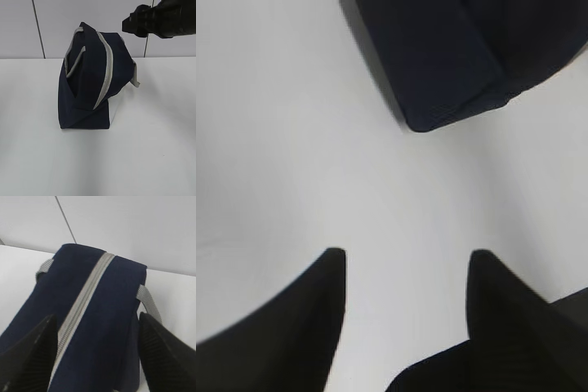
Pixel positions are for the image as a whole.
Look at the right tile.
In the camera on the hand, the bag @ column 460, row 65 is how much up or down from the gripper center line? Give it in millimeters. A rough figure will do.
Up by 42 mm
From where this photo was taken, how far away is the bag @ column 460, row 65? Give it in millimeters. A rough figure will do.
Roughly 356 mm
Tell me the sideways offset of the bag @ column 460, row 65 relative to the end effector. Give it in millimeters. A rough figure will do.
Right by 47 mm
